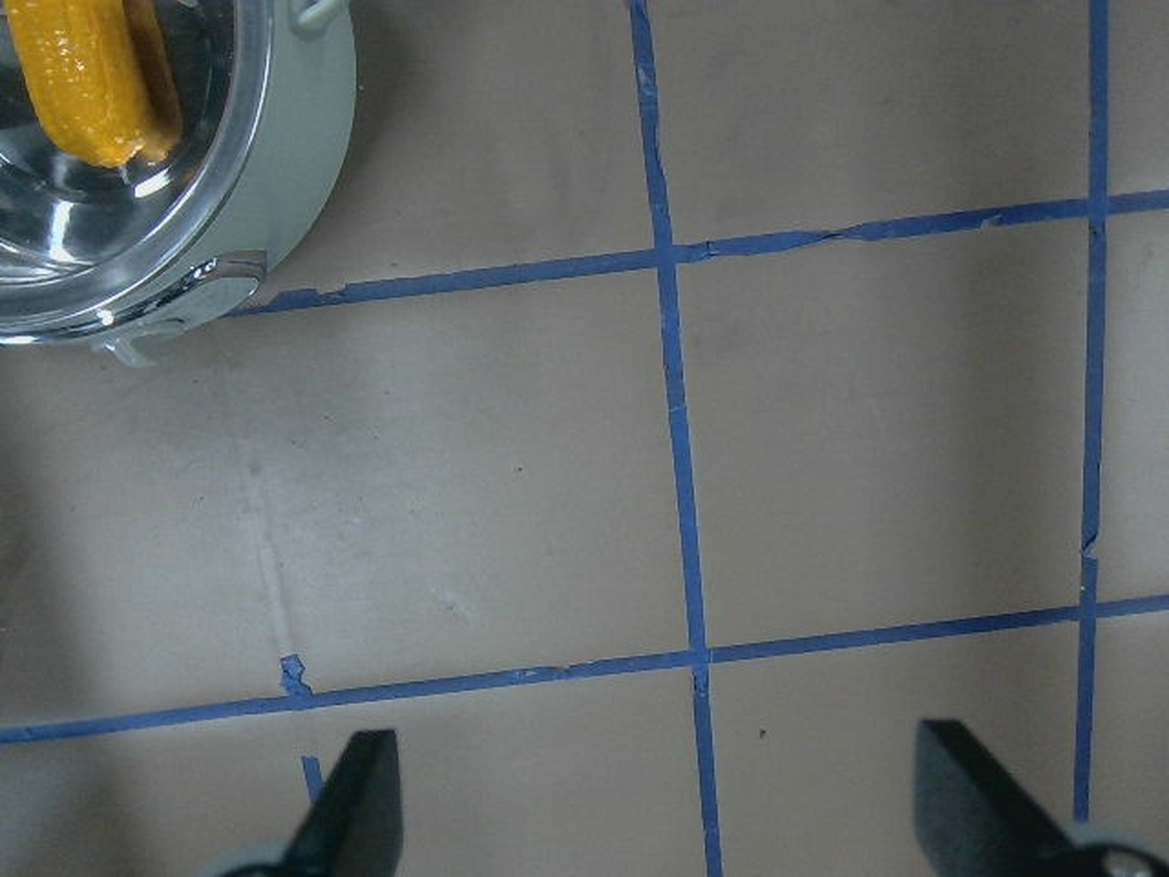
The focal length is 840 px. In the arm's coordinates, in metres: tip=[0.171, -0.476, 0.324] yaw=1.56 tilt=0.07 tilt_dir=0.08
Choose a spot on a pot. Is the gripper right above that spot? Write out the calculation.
Pot: pixel (132, 254)
Spot straight below the gripper: (607, 448)
Offset right in the image ≈ -0.182 m
Offset up in the image ≈ 0.104 m
Image right, in the arm's axes = (cos(yaw), sin(yaw)) = (cos(1.56), sin(1.56)) = (0.011, 1.000)
Image up, in the arm's axes = (-sin(yaw), cos(yaw)) = (-1.000, 0.011)
Move = offset right * image right + offset up * image up = -0.182 * (0.011, 1.000) + 0.104 * (-1.000, 0.011) = (-0.106, -0.181) m
Goal = tip + move = (0.171, -0.476) + (-0.106, -0.181) = (0.065, -0.657) m
Length of the move = sqrt((-0.106)^2 + (-0.181)^2) = 0.210 m
Lined up (within 0.02 m)? 0.210 >= 0.02, so no
